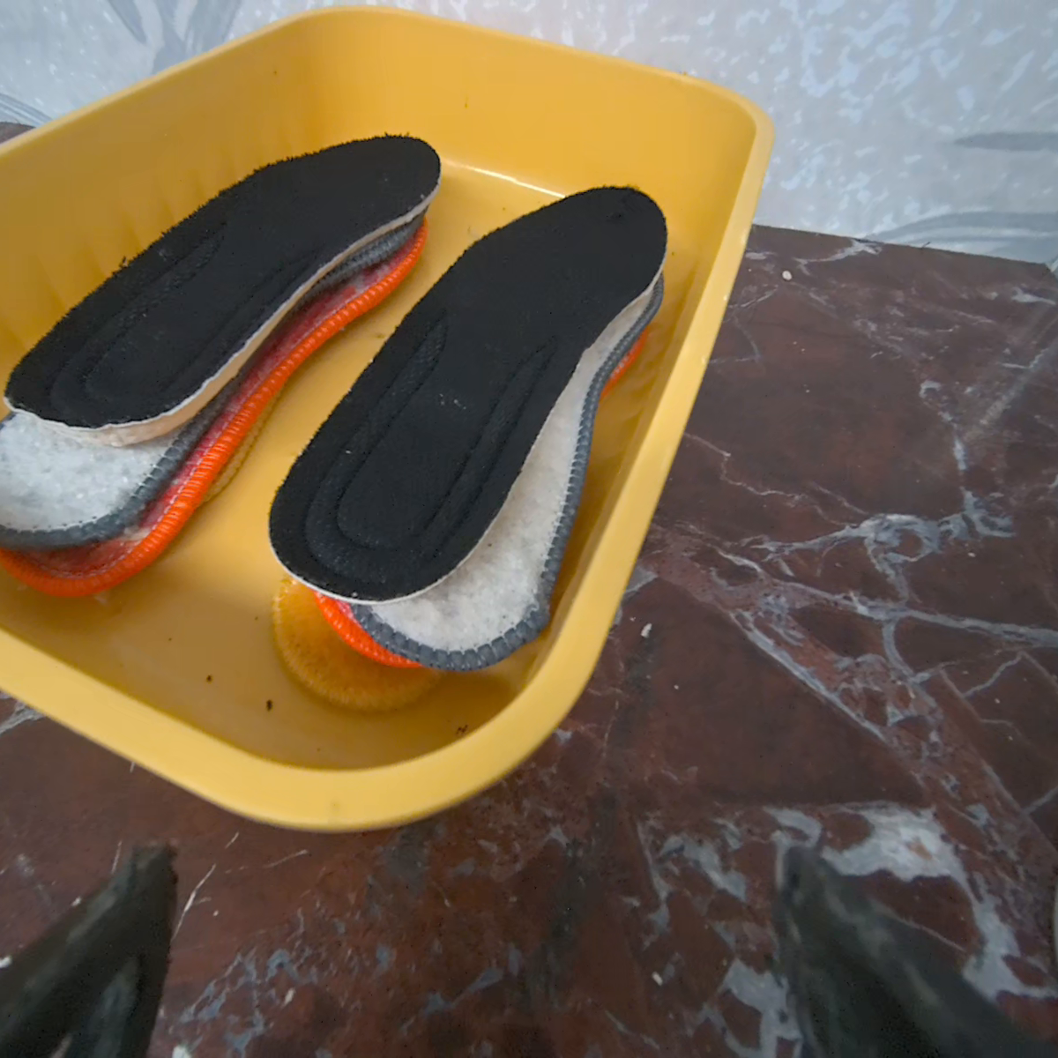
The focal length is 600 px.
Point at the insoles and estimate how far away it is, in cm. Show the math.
Position in the image: (467, 393)
Edges: (362, 372), (590, 453)
Apparent span = √((590 - 362)² + (453 - 372)²) = 242 px
True span ≈ 8.1 cm
Distance = focal length × true span / apparent span = 600 × 8.1 / 242 = 20.1 cm
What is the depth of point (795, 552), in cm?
22.0
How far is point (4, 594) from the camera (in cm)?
18.6
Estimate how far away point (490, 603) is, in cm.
16.6
